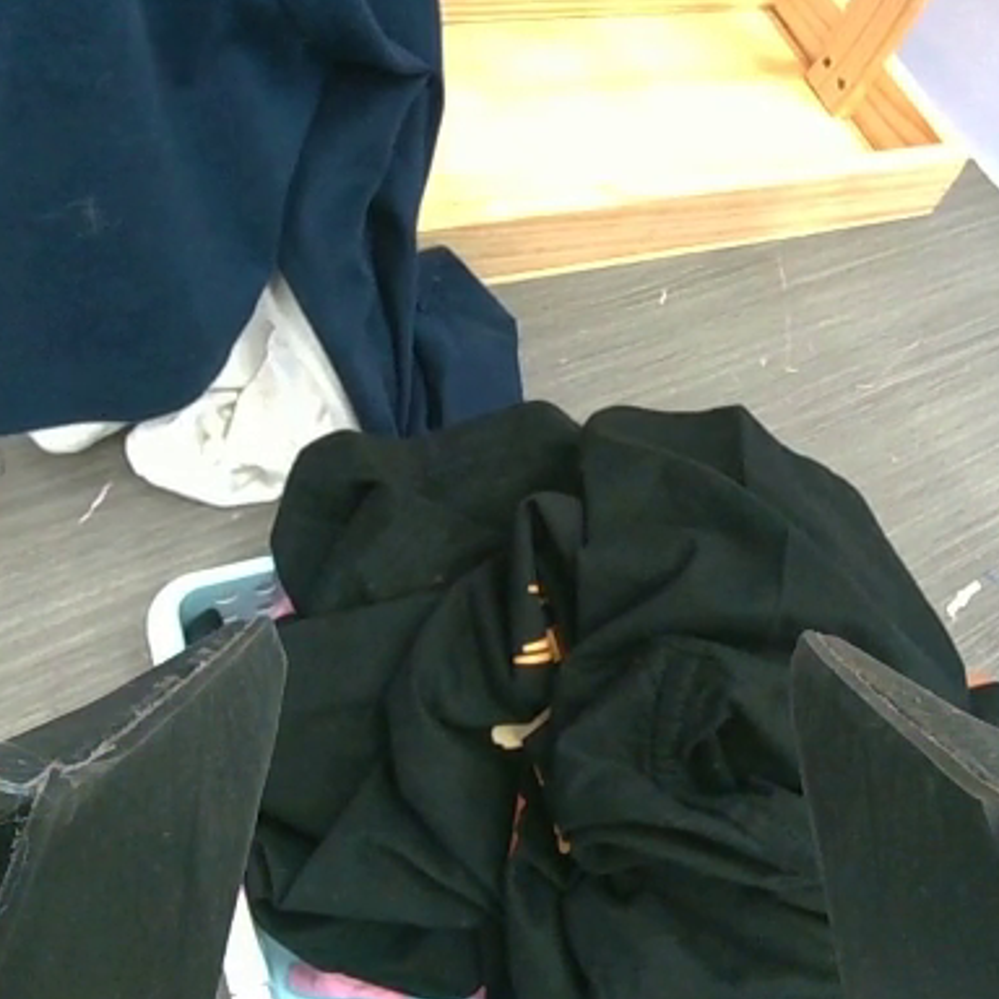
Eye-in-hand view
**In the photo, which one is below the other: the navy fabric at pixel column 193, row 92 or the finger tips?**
the finger tips

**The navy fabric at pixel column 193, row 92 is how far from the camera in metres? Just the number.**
0.298

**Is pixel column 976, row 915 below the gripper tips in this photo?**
yes

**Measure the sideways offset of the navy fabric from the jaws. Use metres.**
0.103 to the left

